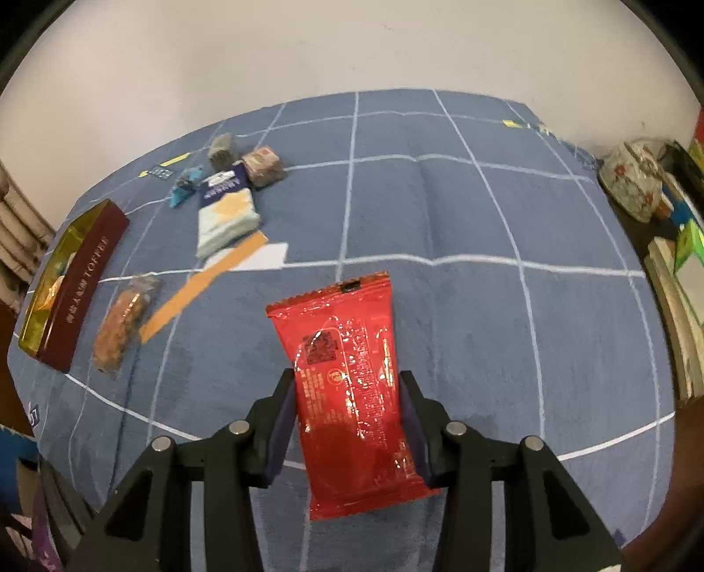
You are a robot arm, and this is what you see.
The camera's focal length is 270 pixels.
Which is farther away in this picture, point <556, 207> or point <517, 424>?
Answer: Point <556, 207>
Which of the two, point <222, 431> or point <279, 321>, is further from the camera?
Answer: Point <279, 321>
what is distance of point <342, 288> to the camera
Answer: 13.3 cm
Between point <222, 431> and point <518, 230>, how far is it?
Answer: 21.9 cm
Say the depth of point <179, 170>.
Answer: 31.8 cm
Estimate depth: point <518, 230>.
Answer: 17.0 cm
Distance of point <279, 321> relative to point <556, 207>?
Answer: 24.6 cm
